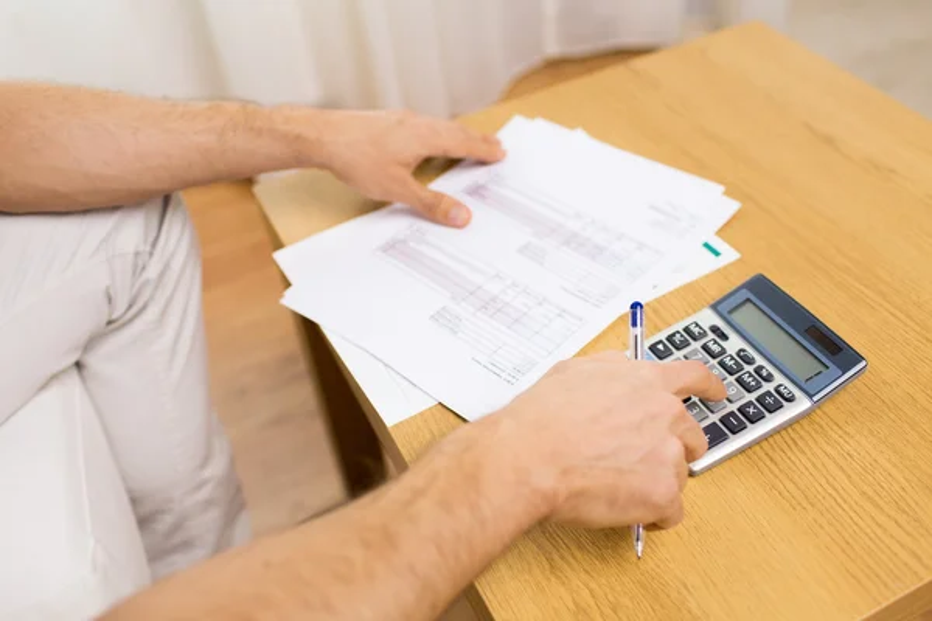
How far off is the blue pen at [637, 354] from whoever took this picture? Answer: approx. 70.1cm
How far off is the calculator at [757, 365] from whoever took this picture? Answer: approx. 71.3cm
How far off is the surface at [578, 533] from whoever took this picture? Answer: approx. 67.4cm
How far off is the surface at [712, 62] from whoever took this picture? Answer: approx. 95.6cm
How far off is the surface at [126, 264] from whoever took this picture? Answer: approx. 83.8cm
